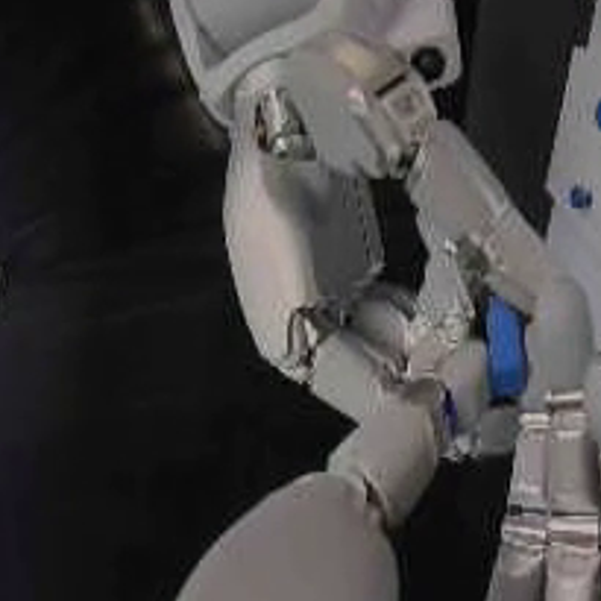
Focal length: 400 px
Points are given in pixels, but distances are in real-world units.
Report the point-to-point distance between pixel (482, 74) and pixel (493, 65).
Answer: 5.4 cm
Quick one: depth of pixel (482, 74)?
Answer: 57.3 cm
How far is pixel (529, 68) from where the picture was taken?
Answer: 40.5 cm
So how far away from us is pixel (493, 65) in this picture?
Answer: 52.1 cm
Could you check which is nearer to the camera, pixel (532, 13) or pixel (593, 136)?
Answer: pixel (593, 136)
